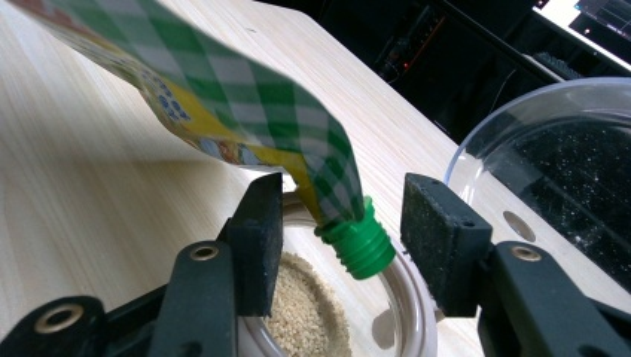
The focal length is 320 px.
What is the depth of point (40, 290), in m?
0.148
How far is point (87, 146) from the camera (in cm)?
21.2
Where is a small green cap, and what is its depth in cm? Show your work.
Position in the image: (357, 240)
Opposite edges: (347, 222), (379, 272)
Size in the image = √((379 − 347)² + (272 − 222)²) = 59 px
True size ≈ 2.0 cm
Depth = focal length × true size ÷ size in the image = 320 × 2.0 ÷ 59 = 10.8 cm
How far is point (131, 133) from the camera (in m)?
0.237
